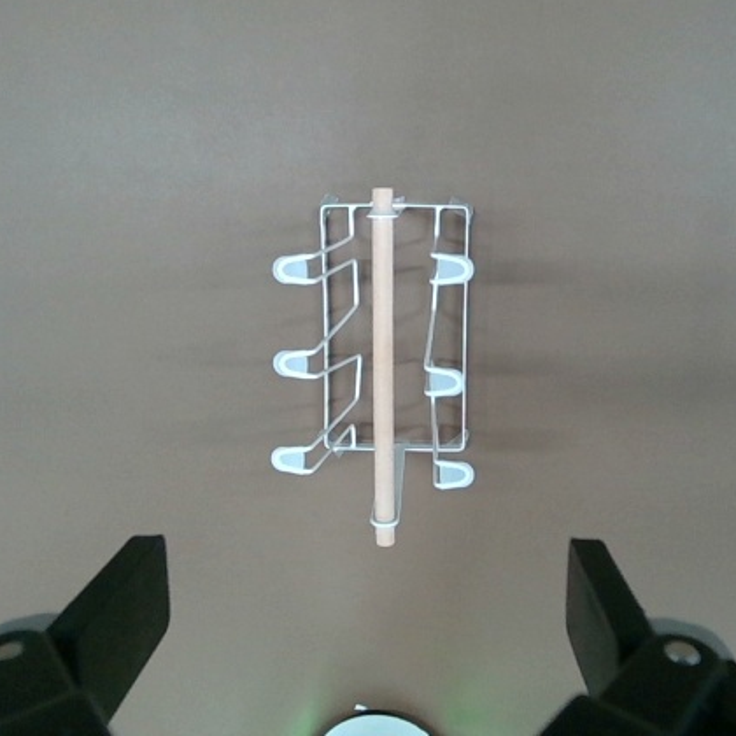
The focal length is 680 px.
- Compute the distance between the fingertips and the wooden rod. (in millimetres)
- About 307 millimetres.
